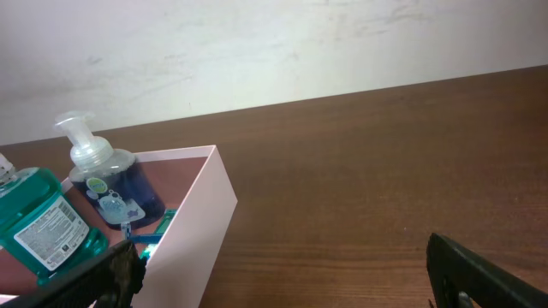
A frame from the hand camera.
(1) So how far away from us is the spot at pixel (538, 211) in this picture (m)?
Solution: 0.270 metres.
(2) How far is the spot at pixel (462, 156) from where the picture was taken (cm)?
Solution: 35.8 centimetres.
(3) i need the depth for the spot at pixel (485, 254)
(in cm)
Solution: 24.6 centimetres.
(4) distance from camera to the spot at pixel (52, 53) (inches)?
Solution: 25.3 inches.
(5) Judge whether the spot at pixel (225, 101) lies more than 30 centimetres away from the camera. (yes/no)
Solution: Yes.
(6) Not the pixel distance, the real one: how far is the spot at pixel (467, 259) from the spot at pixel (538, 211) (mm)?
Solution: 288 millimetres.
